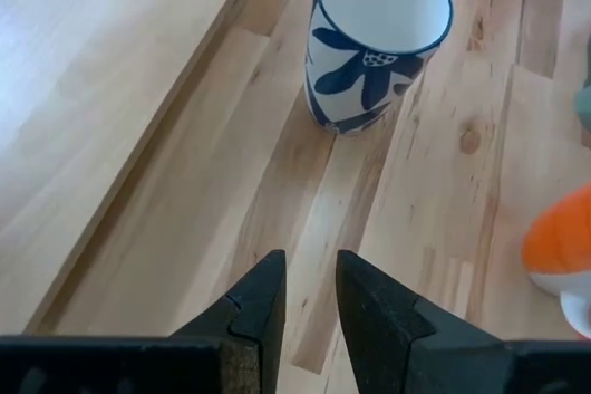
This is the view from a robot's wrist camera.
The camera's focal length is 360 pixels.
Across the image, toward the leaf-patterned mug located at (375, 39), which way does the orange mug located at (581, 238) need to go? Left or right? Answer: Left.
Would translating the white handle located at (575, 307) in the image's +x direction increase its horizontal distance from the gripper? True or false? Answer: True.
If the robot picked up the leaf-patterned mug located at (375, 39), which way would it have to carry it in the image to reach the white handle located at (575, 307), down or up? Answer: Down.
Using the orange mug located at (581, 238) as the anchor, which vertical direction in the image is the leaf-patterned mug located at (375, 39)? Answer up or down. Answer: Up.
